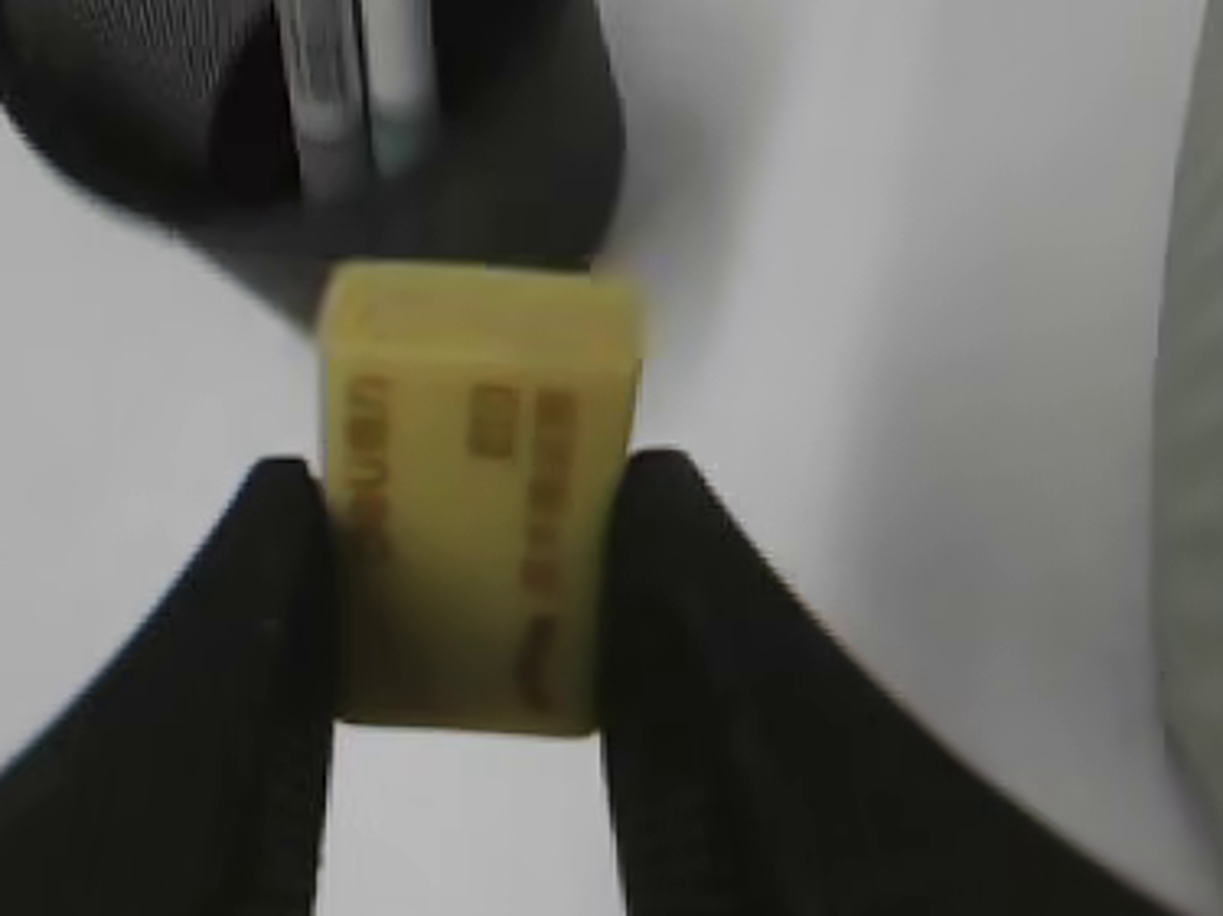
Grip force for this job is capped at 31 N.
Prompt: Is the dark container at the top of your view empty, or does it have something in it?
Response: It has something in it

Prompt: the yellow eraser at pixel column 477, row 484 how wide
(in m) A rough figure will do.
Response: 0.02 m

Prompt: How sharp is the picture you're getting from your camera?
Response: The picture is rather blurry, so fine details such as small print are hard to make out.

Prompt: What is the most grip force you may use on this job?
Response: 31 N

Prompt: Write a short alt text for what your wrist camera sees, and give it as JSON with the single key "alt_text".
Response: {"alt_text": "A yellow block with reddish-brown printing held between two dark gripper fingers, with a dark holder behind it on a pale surface."}

